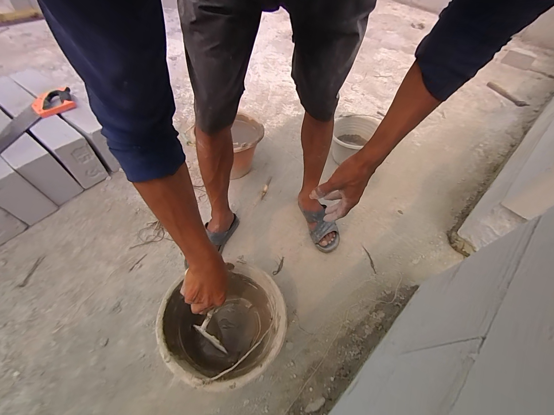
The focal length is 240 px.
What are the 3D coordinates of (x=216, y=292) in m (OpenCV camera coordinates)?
(-0.116, 0.165, 0.462)

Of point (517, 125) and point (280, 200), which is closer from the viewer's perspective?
point (280, 200)

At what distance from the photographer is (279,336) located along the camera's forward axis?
526 mm

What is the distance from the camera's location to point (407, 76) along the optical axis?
360 millimetres

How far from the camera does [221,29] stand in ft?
1.426

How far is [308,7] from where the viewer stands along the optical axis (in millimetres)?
474

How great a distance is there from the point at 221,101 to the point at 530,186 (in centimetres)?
90.2

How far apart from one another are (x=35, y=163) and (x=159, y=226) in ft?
1.407

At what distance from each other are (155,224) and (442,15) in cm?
93.9

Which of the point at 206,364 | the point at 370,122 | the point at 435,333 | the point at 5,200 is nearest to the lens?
the point at 435,333

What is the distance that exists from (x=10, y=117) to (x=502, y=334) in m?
1.482

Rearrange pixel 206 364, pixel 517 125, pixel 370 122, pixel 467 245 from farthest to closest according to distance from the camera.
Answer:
pixel 517 125, pixel 370 122, pixel 467 245, pixel 206 364

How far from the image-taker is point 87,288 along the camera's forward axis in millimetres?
754

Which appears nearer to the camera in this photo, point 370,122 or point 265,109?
point 370,122

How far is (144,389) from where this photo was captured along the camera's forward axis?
2.017 feet

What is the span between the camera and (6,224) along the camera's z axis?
808 millimetres

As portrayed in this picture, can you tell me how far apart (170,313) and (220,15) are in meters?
0.621

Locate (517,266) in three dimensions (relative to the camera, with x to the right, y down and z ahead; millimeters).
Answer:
(390, 96, 390)

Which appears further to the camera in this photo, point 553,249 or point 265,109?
point 265,109

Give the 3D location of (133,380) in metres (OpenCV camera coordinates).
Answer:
(-0.372, 0.452, 0.624)

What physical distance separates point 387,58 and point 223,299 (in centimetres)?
252.3

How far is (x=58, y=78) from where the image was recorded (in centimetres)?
145.9

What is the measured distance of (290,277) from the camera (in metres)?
0.810
